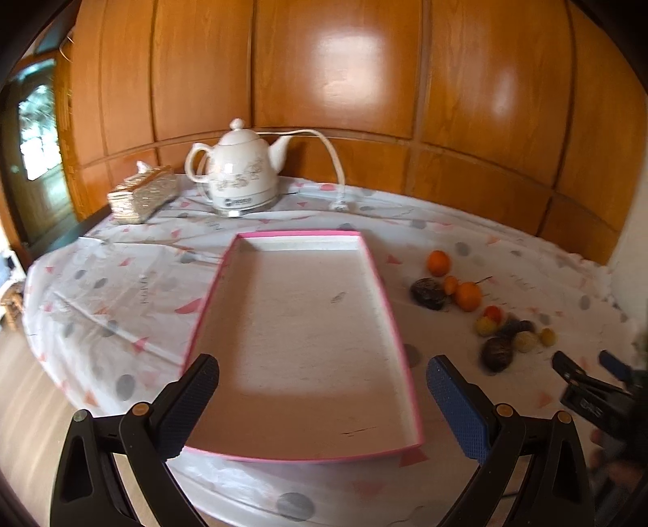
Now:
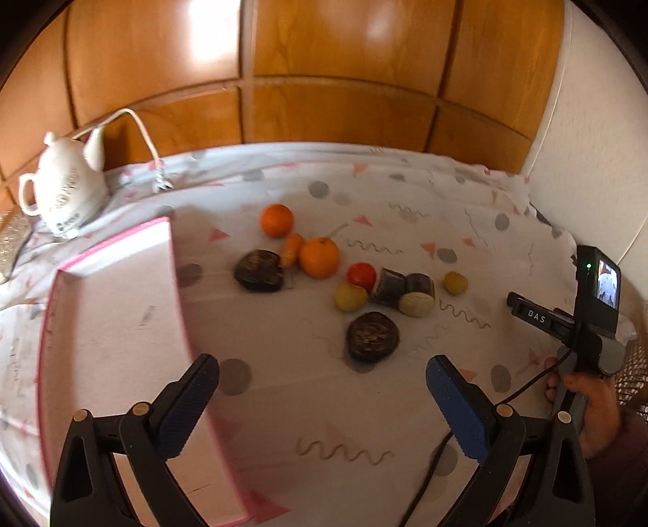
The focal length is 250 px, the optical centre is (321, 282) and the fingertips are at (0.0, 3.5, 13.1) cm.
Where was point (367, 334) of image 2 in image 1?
[498, 348]
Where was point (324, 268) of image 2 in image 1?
[471, 303]
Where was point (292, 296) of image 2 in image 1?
[448, 316]
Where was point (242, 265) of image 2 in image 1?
[419, 285]
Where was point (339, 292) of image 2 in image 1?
[478, 322]
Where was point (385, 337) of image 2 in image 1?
[508, 353]
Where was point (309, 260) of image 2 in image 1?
[462, 295]
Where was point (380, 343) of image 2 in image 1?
[504, 356]
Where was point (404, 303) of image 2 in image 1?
[518, 339]
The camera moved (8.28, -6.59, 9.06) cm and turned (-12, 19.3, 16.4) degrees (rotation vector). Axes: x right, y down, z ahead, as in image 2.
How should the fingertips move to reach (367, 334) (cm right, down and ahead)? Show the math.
Same point in image 1: (498, 348)
Lens distortion: large, but it mostly cancels out here
Without the rotation = (498, 348) rotated by (12, -19.3, -16.4) degrees = (394, 256)
Disparity in y = 256 - 334 = -78 px
Pixels from centre = 256 - 282 = -26 px
Depth = (focal length * move down - pixels from centre * move ahead) / disparity = (250 * (-6.59) - (-26) * 9.06) / (-78) = (-1647.5 - (-235.56)) / (-78) = -1411.94 / (-78) = 18.1 cm
Right of the camera = (x - centre x) * depth / focal length = (367 - 321) * 18.1 / 250 = 3.3 cm
Down from the camera = (y - centre y) * depth / focal length = (334 - 282) * 18.1 / 250 = 3.8 cm
Offset = (right, down, depth) - fingertips = (3.3, 3.8, 18.1) - (0.0, 3.5, 13.1) = (3.3, 0.3, 5.0) cm
Would closing now pinch that exact spot? no
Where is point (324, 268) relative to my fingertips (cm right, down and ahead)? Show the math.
Same point in image 1: (471, 303)
Lens distortion: too large to triangulate
Depth ~ 23.7 cm
Right of the camera = (x - centre x) * depth / focal length = (324 - 321) * 23.7 / 250 = 0.3 cm
Down from the camera = (y - centre y) * depth / focal length = (268 - 282) * 23.7 / 250 = -1.3 cm
Offset = (right, down, depth) - fingertips = (0.3, -1.3, 23.7) - (0.0, 3.5, 13.1) = (0.3, -4.8, 10.6) cm
Would closing now pinch that exact spot? no
